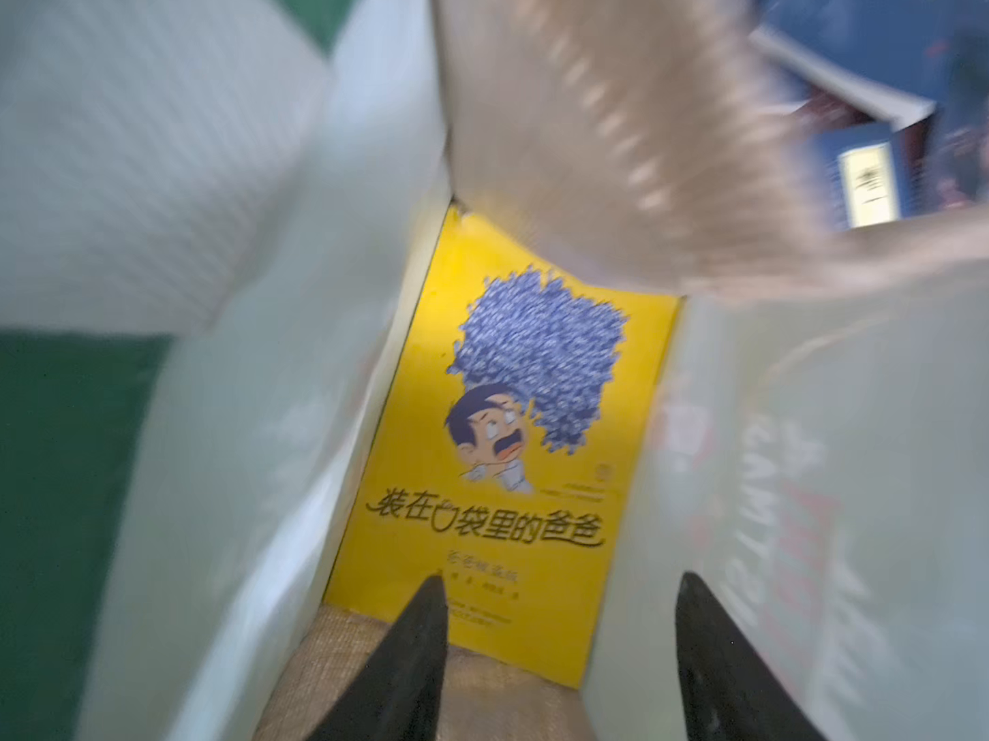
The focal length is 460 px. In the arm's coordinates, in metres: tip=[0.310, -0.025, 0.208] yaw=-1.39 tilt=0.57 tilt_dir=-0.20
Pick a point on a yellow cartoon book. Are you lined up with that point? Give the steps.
Yellow cartoon book: at (509, 436)
Spot straight below the gripper: (491, 446)
Gap right in the picture ≈ 0.010 m
Gap up in the picture ≈ 0.005 m
Picture right, in the arm's axes = (cos(yaw), sin(yaw)) = (cos(-1.39), sin(-1.39)) = (0.180, -0.984)
Picture up, in the arm's axes = (-sin(yaw), cos(yaw)) = (0.984, 0.180)
Move = gap right * picture right + gap up * picture up = 0.010 * (0.180, -0.984) + 0.005 * (0.984, 0.180) = (0.007, -0.009) m
Goal = tip + move = (0.310, -0.025) + (0.007, -0.009) = (0.317, -0.034) m
Length of the move = sqrt(0.007^2 + (-0.009)^2) = 0.011 m
Lined up (within 0.02 m)? 0.011 < 0.02, so yes
